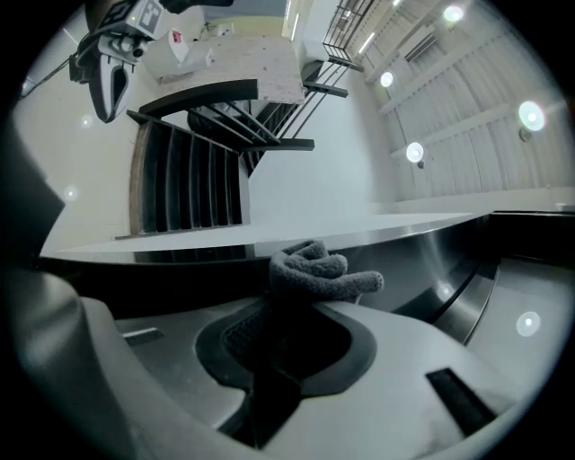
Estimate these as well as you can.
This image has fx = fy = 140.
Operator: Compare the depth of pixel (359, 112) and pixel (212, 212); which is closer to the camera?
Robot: pixel (212, 212)
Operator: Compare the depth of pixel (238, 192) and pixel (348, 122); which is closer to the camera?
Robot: pixel (238, 192)
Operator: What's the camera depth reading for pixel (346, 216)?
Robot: 3.29 m
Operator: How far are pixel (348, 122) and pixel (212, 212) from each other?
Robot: 4.19 m
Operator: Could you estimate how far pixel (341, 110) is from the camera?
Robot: 3.11 m
